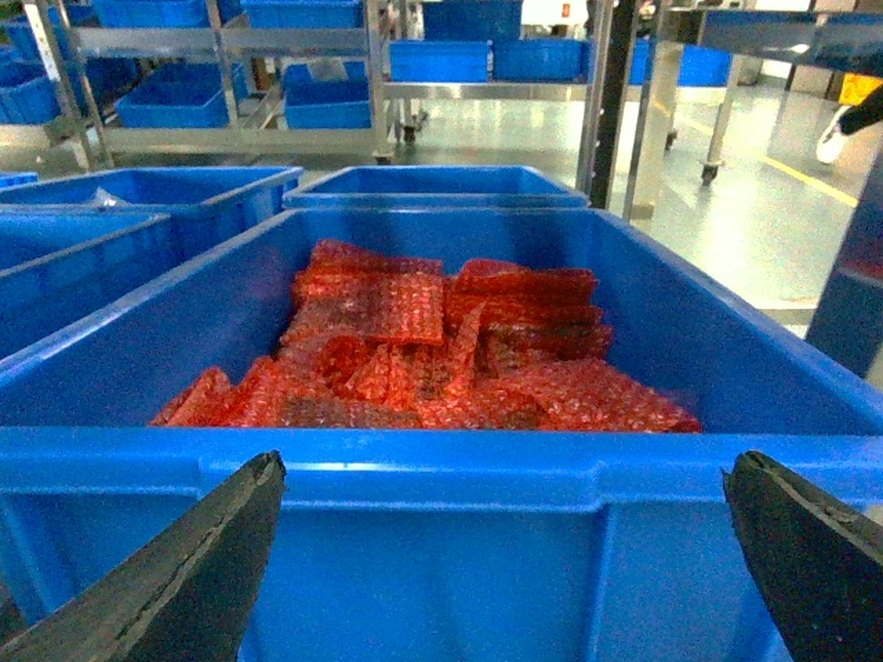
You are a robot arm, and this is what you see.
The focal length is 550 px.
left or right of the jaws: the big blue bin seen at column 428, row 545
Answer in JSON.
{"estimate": "left"}
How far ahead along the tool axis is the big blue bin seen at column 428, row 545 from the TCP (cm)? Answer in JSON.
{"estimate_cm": 5.1}
